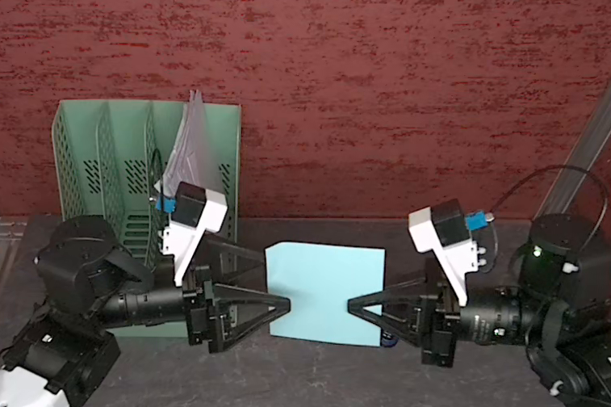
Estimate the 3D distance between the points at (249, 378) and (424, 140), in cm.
55.8
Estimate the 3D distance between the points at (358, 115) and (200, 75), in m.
0.298
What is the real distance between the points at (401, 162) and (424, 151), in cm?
4.7
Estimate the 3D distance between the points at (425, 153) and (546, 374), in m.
0.726
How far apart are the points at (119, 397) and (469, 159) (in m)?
0.801
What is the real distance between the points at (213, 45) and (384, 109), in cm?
33.1
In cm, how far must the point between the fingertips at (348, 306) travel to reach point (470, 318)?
11.7
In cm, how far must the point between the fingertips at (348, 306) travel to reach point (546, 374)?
18.6
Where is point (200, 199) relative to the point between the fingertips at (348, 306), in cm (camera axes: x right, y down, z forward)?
-14.6, -10.1, -6.5
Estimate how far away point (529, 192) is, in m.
1.219
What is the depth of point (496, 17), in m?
0.930
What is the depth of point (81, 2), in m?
0.910
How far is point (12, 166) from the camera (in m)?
1.171
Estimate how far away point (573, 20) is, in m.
0.933
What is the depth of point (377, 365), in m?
1.021
